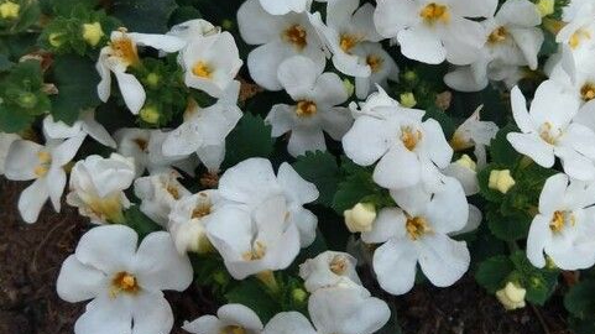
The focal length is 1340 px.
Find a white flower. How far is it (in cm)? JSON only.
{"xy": [123, 286], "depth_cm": 21.4}
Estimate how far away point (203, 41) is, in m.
0.217
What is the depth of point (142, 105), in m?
0.220
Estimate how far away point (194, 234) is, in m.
0.206
